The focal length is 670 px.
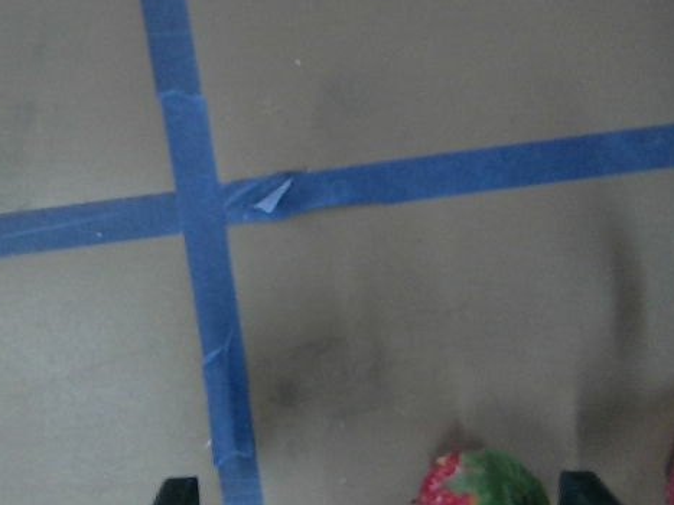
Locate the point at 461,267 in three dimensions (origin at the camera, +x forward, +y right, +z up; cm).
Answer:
(16.0, 2.9, -0.4)

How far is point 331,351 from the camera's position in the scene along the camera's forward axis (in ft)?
0.532

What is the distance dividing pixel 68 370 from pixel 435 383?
0.089 m

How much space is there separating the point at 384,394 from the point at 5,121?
0.109 meters

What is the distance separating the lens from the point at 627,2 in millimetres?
152

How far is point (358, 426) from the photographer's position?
0.543ft

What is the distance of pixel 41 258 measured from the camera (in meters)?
0.156

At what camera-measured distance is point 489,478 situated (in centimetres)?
14.8

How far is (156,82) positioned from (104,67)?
0.012 metres

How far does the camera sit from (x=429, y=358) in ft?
0.536

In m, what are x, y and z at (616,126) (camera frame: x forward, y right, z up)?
(0.156, 0.065, 0.029)

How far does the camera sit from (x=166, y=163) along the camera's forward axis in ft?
0.505

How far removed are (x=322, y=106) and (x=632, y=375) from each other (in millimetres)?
100

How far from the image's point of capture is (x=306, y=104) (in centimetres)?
15.3

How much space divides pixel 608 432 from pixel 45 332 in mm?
140

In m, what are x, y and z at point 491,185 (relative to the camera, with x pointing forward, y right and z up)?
(0.157, 0.036, 0.016)

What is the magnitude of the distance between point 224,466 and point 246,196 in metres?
0.067

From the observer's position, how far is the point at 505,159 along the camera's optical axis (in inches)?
6.14
